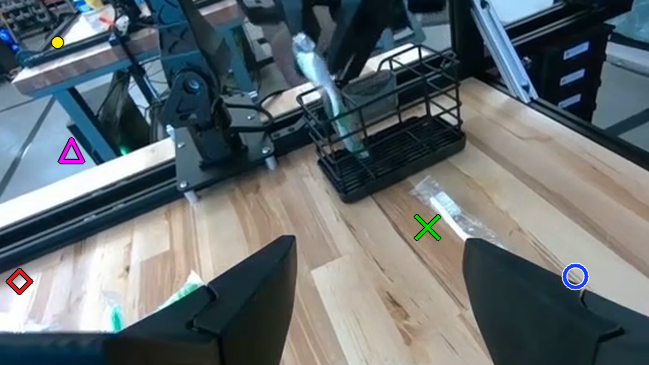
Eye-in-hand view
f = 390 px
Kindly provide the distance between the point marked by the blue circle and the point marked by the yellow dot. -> 1.780 m.
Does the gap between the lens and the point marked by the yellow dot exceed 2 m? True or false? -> False.
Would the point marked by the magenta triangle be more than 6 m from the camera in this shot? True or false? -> False.
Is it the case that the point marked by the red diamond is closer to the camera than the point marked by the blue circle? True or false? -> False.
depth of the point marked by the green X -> 0.359 m.
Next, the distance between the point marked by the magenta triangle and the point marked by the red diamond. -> 2.901 m.
